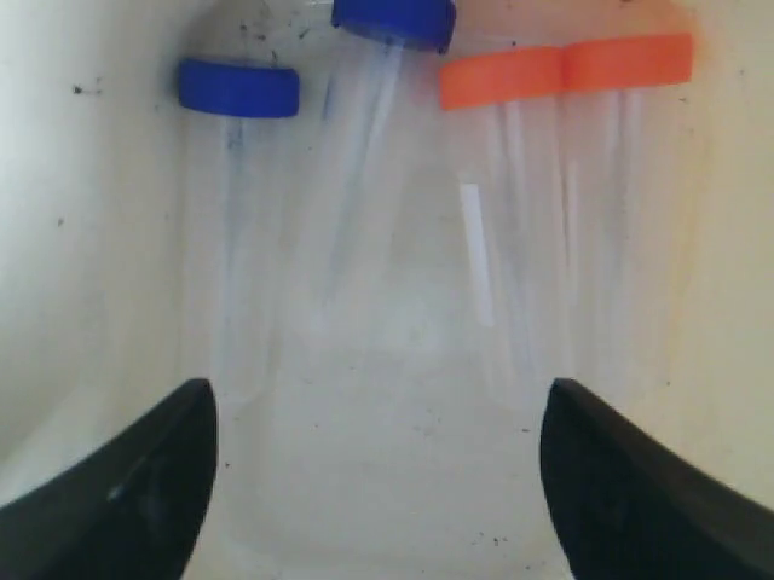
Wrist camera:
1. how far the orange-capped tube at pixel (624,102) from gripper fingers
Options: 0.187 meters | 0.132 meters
0.132 meters
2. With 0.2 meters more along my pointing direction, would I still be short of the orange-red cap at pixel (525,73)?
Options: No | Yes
No
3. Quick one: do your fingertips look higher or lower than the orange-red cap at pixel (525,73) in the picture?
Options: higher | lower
lower
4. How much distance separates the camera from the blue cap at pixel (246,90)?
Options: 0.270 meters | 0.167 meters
0.167 meters
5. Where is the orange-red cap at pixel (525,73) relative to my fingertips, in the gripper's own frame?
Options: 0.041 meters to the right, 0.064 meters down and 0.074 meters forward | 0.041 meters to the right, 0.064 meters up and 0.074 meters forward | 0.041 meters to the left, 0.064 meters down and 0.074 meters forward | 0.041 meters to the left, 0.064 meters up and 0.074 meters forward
0.041 meters to the right, 0.064 meters up and 0.074 meters forward
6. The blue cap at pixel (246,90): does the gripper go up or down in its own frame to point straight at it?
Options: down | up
up
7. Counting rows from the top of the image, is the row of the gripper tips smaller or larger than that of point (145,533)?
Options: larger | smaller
smaller
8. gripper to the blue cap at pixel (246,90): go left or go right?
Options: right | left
left
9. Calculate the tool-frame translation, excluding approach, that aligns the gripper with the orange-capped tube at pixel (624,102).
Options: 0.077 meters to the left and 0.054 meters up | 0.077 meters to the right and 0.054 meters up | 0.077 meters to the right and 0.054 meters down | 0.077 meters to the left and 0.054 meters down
0.077 meters to the right and 0.054 meters up
